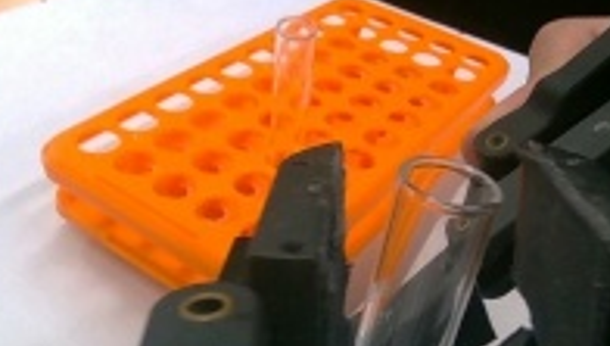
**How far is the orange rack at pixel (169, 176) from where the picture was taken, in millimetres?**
approx. 282 mm

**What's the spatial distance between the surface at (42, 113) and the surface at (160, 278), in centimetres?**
approx. 16.0 cm

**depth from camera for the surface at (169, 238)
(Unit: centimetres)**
approx. 25.9 cm

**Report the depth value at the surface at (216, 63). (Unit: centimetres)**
approx. 35.6 cm

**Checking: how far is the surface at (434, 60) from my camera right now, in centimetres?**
approx. 38.8 cm

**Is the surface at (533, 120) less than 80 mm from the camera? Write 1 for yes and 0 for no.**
0

